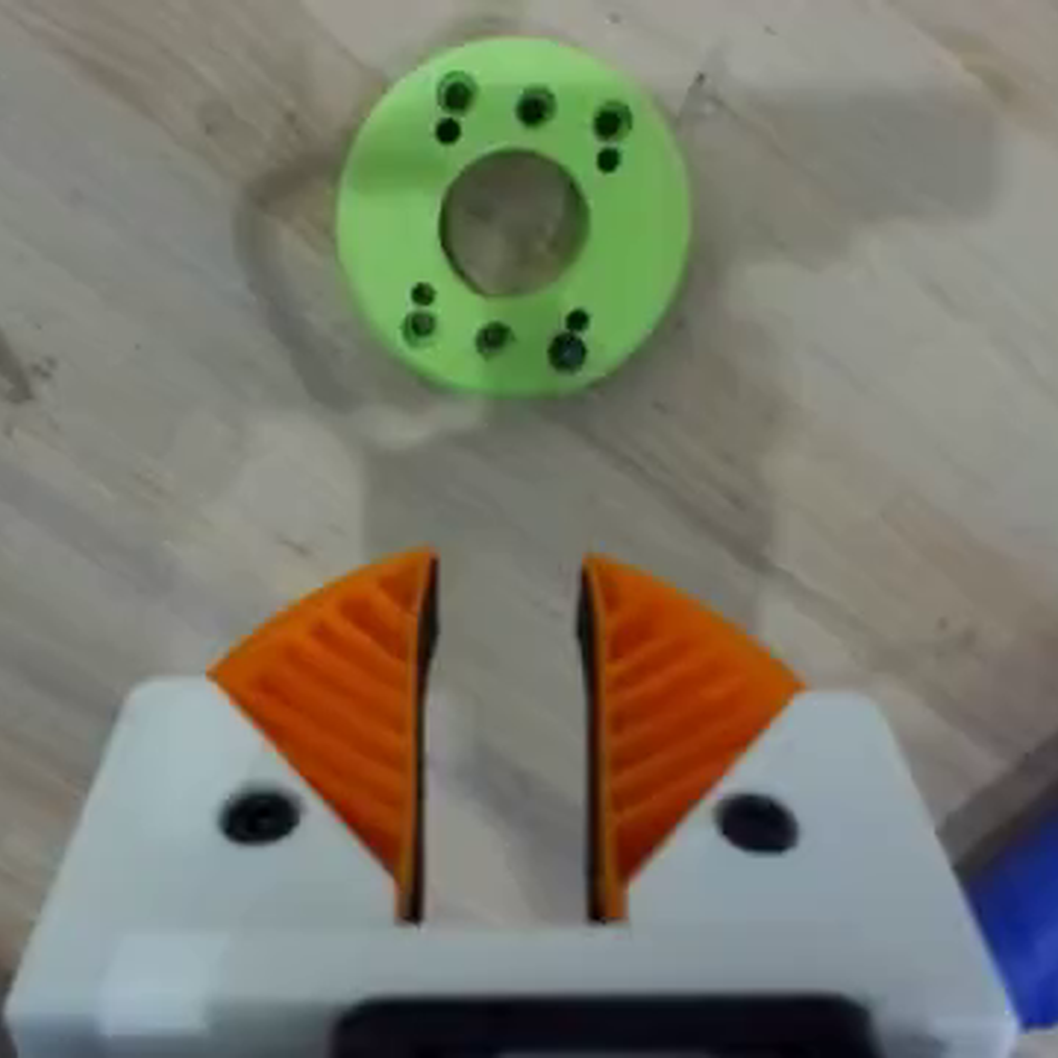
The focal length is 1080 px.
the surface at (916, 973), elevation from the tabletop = 22.5 centimeters
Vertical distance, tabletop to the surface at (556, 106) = 2.1 centimeters
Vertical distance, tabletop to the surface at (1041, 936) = 3.5 centimeters
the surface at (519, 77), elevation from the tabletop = 2.1 centimeters
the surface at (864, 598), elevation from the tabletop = 0.0 centimeters
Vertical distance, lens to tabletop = 29.5 centimeters
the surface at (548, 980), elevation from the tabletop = 22.7 centimeters
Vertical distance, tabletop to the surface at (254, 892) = 21.4 centimeters
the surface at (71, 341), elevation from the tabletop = 0.0 centimeters
